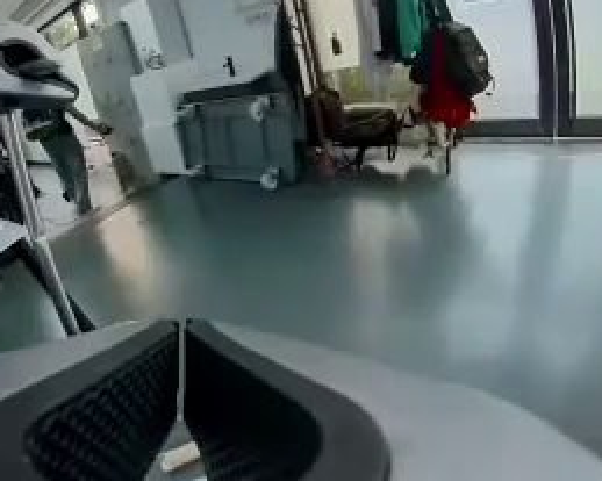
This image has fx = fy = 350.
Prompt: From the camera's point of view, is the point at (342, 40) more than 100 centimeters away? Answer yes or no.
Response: yes

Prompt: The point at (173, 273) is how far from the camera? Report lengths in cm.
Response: The point at (173, 273) sits about 173.9 centimeters away.

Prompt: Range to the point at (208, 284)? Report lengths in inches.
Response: Its depth is about 64.3 inches.

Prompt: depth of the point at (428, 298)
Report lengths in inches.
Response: 54.6 inches, roughly.

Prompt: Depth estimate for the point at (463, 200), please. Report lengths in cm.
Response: Close to 191.8 centimeters.

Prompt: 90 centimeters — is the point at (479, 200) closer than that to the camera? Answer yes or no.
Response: no

